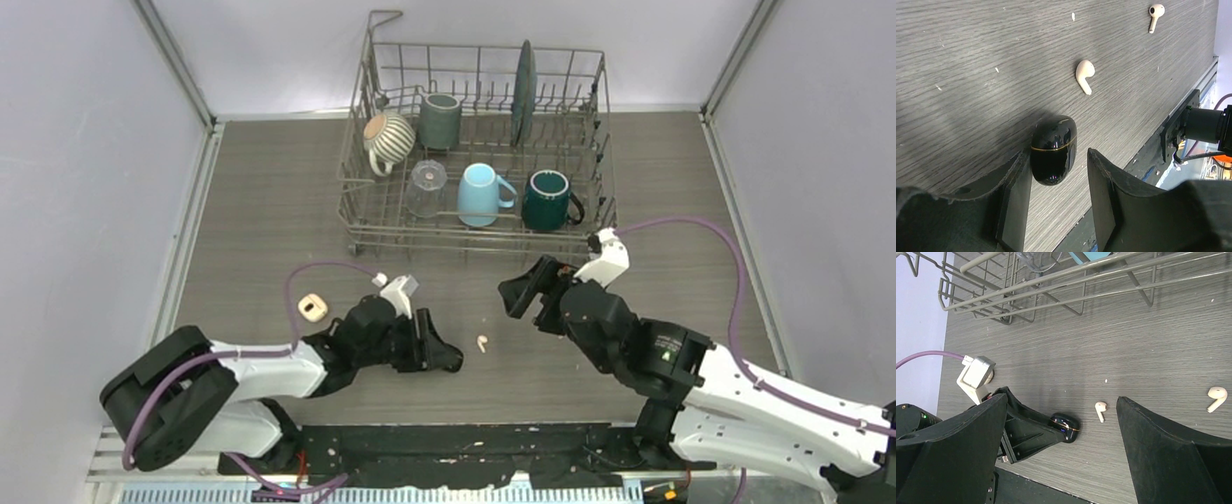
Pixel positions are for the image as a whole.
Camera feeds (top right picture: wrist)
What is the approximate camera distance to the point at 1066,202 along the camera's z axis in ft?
0.648

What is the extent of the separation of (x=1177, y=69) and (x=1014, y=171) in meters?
0.364

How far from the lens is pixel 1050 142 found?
0.132 m

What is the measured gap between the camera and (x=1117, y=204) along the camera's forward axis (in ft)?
0.223

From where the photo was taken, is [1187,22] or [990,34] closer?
[990,34]

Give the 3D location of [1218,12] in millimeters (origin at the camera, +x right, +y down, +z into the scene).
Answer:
(375, -278, 498)

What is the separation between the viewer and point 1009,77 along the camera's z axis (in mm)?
133

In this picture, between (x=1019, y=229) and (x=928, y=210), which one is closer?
(x=928, y=210)

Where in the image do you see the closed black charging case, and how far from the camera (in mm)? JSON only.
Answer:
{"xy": [1053, 150], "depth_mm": 132}

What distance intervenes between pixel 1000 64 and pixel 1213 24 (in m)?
0.576

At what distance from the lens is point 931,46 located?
100 millimetres

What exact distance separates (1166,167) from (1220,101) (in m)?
0.384

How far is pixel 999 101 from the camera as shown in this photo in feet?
0.428

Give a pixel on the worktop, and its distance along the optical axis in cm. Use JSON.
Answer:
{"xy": [975, 63], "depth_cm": 11.6}

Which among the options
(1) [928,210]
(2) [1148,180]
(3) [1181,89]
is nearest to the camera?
(1) [928,210]

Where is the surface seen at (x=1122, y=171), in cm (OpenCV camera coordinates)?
(2.7, 2.1, 9.8)

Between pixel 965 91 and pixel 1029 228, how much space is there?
0.392 feet

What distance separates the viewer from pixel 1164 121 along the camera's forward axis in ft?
1.167

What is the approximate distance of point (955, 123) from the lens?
0.114m
